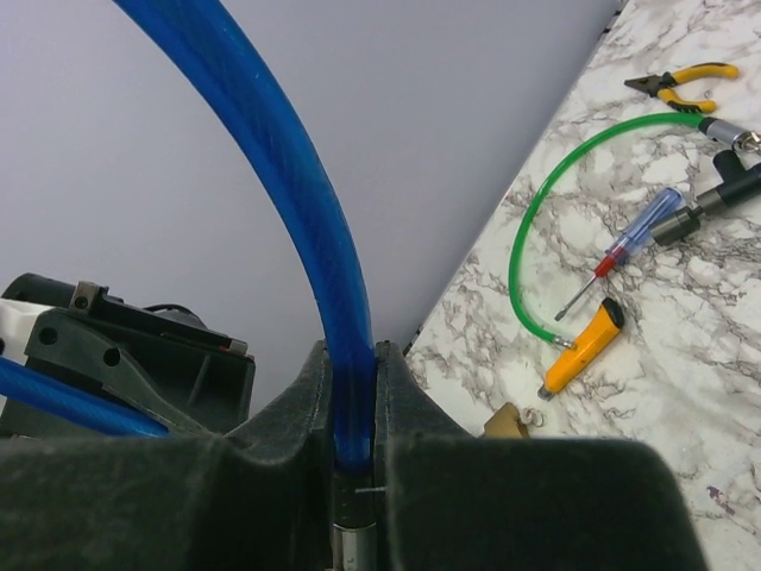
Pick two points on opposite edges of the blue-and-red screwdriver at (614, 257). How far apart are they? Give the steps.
Actual span ≈ 19.6 cm
Opposite edges: (556, 320), (676, 191)
Apparent span = √((676 - 556)² + (320 - 191)²) = 176 px
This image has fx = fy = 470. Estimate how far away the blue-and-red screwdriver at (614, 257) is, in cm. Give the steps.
Distance from the camera = focal length × actual span / apparent span = 470 × 19.6 / 176 = 52.3 cm
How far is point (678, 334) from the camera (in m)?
0.46
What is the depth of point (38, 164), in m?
0.64
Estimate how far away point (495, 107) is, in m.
0.79
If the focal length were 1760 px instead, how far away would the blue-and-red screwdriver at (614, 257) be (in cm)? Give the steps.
Distance from the camera = focal length × actual span / apparent span = 1760 × 19.6 / 176 = 196.0 cm
